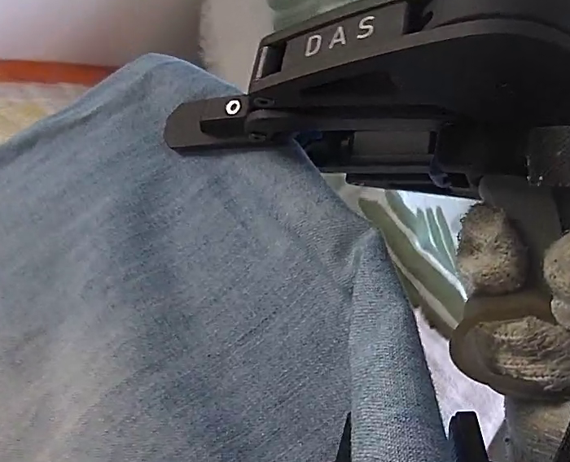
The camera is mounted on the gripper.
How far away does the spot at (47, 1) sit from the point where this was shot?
Roughly 454 mm.
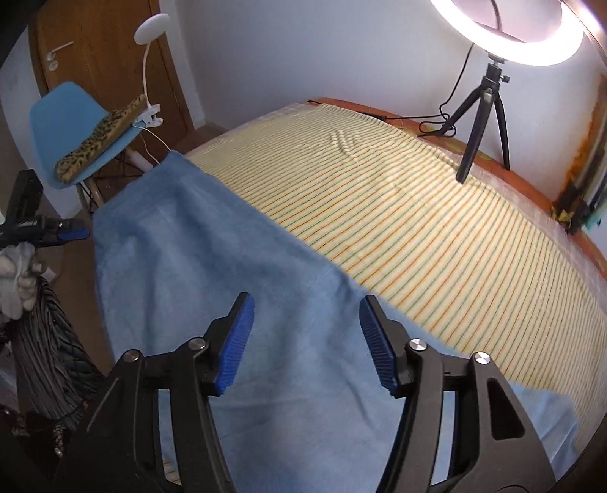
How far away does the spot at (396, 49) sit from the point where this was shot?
Roughly 338 mm.
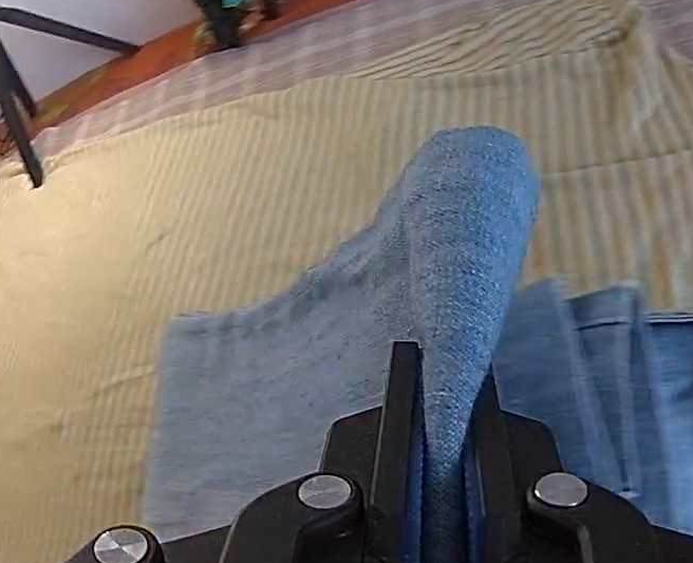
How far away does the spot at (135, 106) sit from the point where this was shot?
Roughly 561 mm.
